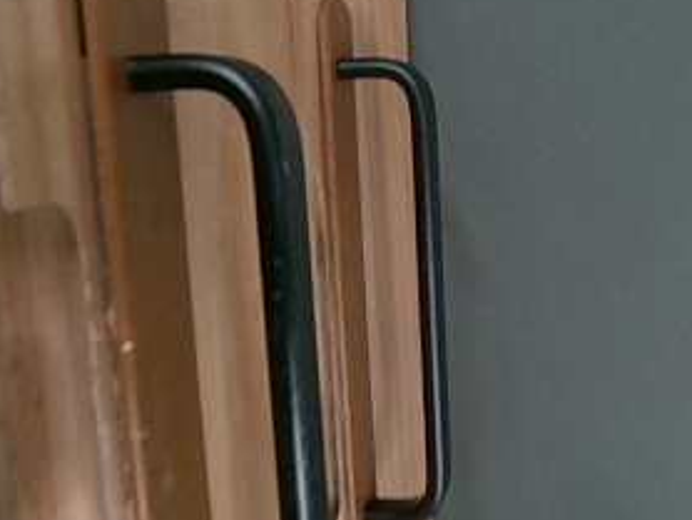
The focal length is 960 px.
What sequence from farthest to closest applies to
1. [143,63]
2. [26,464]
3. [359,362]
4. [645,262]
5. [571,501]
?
[571,501], [645,262], [359,362], [143,63], [26,464]

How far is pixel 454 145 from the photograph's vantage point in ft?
1.490

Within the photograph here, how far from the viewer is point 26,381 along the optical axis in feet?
0.549

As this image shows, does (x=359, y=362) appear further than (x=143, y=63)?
Yes

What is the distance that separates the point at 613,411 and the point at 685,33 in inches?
7.12

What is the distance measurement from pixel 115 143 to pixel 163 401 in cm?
5.4

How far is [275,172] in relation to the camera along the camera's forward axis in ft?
0.607

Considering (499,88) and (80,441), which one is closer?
(80,441)

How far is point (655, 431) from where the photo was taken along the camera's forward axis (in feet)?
1.482

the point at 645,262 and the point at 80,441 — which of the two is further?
the point at 645,262

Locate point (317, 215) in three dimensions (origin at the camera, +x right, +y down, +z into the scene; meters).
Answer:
(-0.009, -0.015, 0.317)

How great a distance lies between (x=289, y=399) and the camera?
19.1 cm

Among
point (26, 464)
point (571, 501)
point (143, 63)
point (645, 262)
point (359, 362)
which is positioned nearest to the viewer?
point (26, 464)

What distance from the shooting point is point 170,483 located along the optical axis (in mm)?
203

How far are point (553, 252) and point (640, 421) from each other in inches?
3.63

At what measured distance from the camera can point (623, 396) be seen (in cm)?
45.3

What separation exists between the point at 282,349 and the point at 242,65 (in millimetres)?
56

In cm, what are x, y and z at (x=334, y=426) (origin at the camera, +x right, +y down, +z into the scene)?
(-0.3, 5.7, 33.1)

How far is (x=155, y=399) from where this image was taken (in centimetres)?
19.8

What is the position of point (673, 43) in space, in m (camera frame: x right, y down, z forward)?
(0.147, -0.097, 0.416)

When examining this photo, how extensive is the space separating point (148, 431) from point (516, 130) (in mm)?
293

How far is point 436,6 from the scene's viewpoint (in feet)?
1.456

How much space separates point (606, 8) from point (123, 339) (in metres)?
0.311
